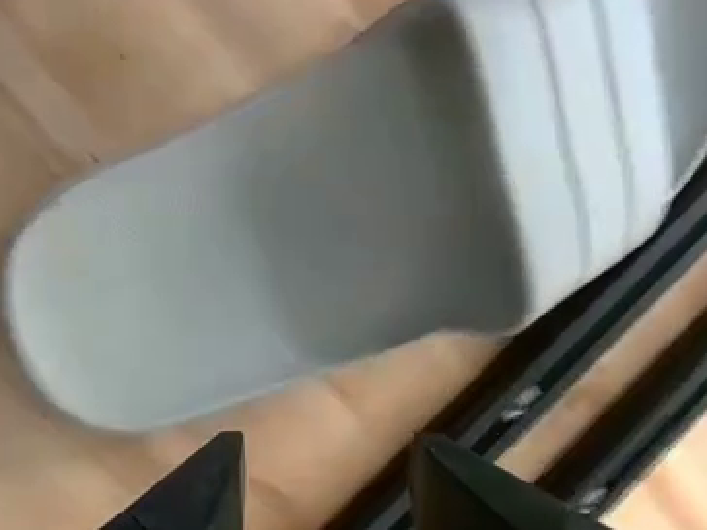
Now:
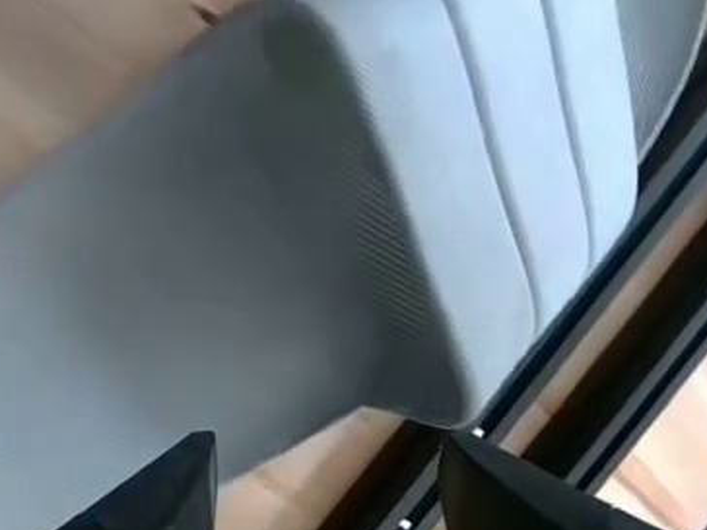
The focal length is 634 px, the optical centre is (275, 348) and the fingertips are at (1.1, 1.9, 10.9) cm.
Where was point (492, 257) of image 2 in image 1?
[553, 196]
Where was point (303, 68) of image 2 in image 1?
[433, 44]
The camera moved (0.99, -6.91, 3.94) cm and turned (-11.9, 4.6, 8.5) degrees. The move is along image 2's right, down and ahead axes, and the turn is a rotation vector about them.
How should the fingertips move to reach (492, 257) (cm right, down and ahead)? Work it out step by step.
Same point in image 1: (553, 196)
Lens distortion: small
Without the rotation = (553, 196) rotated by (11.9, -4.6, -8.5) degrees = (478, 16)
Disparity in y = 16 - 257 = -241 px
Pixels from centre = 16 - 348 = -332 px
Depth = (focal length * move down - pixels from centre * move ahead) / disparity = (634 * (-6.91) - (-332) * 3.94) / (-241) = (-4380.94 - (-1308.08)) / (-241) = -3072.86 / (-241) = 12.8 cm
Right of the camera = (x - centre x) * depth / focal length = (492 - 275) * 12.8 / 634 = 4.4 cm
Down from the camera = (y - centre y) * depth / focal length = (257 - 348) * 12.8 / 634 = -1.8 cm
From the fingertips = (right, down, depth) - fingertips = (4.4, -1.8, 12.8) - (1.1, 1.9, 10.9) = (3.3, -3.7, 1.9) cm
Between the fingers? no
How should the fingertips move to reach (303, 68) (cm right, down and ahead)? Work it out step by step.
Same point in image 1: (433, 44)
Lens distortion: small
Without the rotation = (433, 44) rotated by (11.9, -4.6, -8.5) degrees = (335, -152)
Disparity in y = -152 - 68 = -220 px
Pixels from centre = -152 - 348 = -500 px
Depth = (focal length * move down - pixels from centre * move ahead) / disparity = (634 * (-6.91) - (-500) * 3.94) / (-220) = (-4380.94 - (-1970)) / (-220) = -2410.94 / (-220) = 11.0 cm
Right of the camera = (x - centre x) * depth / focal length = (303 - 275) * 11.0 / 634 = 0.5 cm
Down from the camera = (y - centre y) * depth / focal length = (68 - 348) * 11.0 / 634 = -4.9 cm
From the fingertips = (right, down, depth) - fingertips = (0.5, -4.9, 11.0) - (1.1, 1.9, 10.9) = (-0.6, -6.8, 0.1) cm
Between the fingers? no
